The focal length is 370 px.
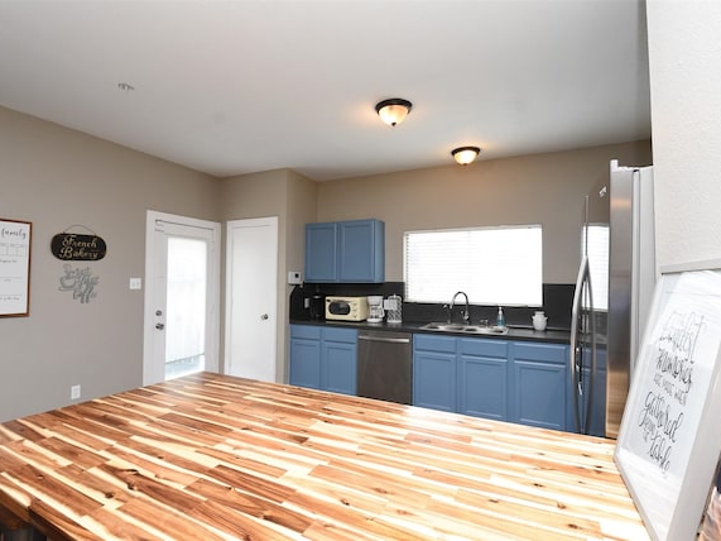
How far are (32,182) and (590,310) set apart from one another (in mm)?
4025

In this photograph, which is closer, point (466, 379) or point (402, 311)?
point (466, 379)

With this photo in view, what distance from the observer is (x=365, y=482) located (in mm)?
838

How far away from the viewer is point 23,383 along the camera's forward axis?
275 centimetres

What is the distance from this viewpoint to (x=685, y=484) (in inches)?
23.9

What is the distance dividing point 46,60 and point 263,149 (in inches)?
69.1

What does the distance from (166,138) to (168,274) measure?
1.42 metres

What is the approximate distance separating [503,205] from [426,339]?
5.32 feet

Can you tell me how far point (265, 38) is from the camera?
1972 mm

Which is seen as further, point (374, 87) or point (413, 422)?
point (374, 87)

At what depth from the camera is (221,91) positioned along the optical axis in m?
2.53

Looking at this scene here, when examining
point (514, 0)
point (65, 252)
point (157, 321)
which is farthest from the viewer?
point (157, 321)

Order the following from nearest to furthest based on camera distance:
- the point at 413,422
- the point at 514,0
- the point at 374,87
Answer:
1. the point at 413,422
2. the point at 514,0
3. the point at 374,87

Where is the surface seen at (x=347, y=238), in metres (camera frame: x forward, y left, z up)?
(4.31, 0.15, 0.38)

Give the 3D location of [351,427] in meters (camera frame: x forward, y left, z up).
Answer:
(1.15, 0.03, -0.49)

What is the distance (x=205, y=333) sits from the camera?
4346 millimetres

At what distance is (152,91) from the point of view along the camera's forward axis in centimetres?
251

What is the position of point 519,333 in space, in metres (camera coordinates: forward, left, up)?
(3.37, -1.42, -0.56)

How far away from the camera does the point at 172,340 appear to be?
396 cm

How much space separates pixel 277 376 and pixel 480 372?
2.17 metres

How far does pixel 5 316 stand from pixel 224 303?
209 cm

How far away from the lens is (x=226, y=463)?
906mm

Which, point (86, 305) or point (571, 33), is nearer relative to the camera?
point (571, 33)
